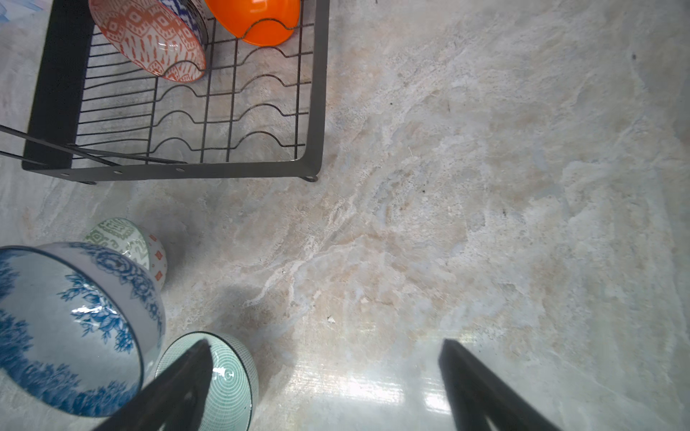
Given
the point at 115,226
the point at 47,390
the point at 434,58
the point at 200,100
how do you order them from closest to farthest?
the point at 47,390
the point at 434,58
the point at 115,226
the point at 200,100

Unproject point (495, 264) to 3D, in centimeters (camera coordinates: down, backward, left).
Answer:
(4.6, -24.3, -16.7)

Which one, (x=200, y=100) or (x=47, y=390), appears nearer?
(x=47, y=390)

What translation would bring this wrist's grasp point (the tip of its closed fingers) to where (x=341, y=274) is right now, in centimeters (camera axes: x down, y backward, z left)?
(1.3, -18.3, -1.2)

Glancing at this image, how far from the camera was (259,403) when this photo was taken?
28.3cm

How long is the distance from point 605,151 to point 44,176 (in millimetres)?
780

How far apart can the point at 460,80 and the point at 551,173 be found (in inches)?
5.13

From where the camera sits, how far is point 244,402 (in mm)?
232

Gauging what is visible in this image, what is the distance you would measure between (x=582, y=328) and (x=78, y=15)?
2.478ft

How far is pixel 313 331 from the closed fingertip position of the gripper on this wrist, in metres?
0.198

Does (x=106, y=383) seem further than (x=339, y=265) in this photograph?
No

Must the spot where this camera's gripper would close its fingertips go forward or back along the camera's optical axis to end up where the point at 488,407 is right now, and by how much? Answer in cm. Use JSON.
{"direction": "back", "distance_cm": 2.2}

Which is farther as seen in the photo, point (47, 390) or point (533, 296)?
point (533, 296)

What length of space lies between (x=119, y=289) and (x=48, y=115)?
0.387m

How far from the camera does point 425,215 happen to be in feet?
0.866

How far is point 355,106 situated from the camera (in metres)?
0.298

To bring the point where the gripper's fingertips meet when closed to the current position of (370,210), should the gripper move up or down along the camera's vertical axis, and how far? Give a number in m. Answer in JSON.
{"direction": "up", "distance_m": 0.057}

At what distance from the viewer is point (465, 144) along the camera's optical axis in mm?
263

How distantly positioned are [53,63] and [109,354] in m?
0.423

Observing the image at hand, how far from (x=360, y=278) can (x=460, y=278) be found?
104 millimetres

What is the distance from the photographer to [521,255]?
0.782 ft

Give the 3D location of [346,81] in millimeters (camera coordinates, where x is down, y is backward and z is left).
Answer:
(-158, -305, -21)

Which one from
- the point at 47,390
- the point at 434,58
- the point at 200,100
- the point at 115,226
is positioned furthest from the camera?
the point at 200,100

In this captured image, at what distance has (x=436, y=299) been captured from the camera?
25.2 centimetres

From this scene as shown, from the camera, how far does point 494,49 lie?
0.267 meters

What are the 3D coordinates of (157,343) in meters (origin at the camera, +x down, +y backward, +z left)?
(0.079, -0.160, 0.114)

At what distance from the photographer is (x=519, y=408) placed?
0.065 m
